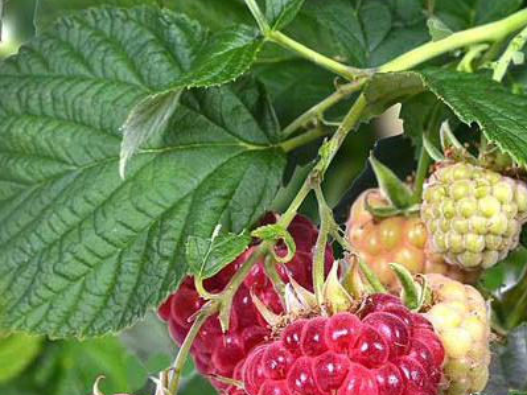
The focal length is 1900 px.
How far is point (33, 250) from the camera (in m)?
0.238
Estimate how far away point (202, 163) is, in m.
0.242
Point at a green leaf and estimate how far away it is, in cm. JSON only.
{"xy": [200, 75], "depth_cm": 22.1}
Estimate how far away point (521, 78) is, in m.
0.258
